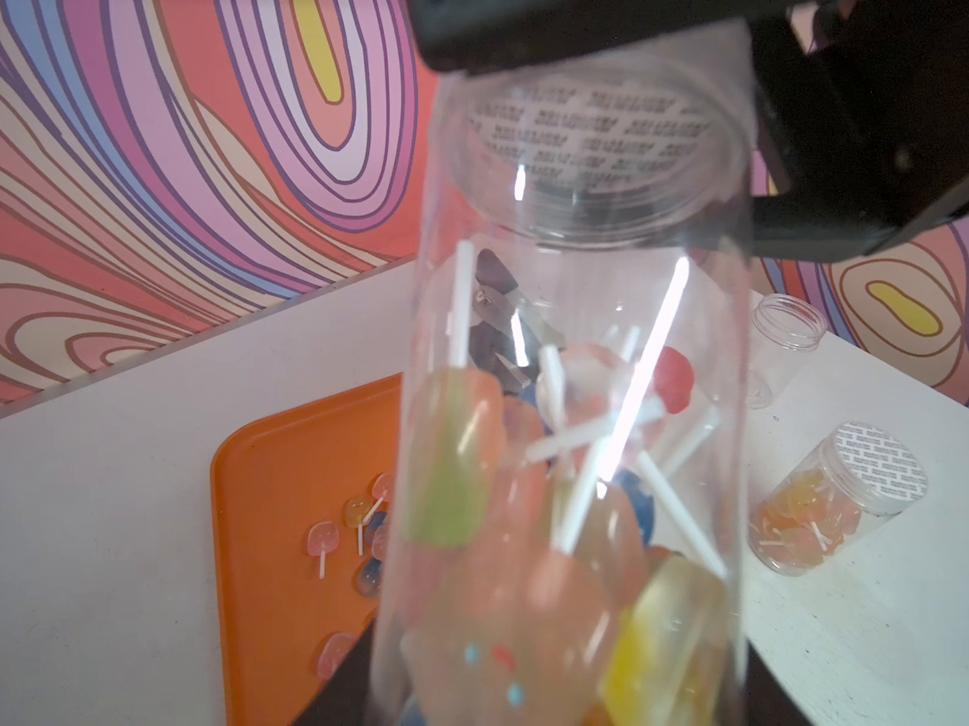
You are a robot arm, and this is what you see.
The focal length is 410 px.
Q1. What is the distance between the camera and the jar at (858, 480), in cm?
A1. ~24.6 cm

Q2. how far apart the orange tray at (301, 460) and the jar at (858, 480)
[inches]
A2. ~15.8 in

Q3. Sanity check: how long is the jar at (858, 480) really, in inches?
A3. ~5.0 in

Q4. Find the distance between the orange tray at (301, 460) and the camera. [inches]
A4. ~13.4 in

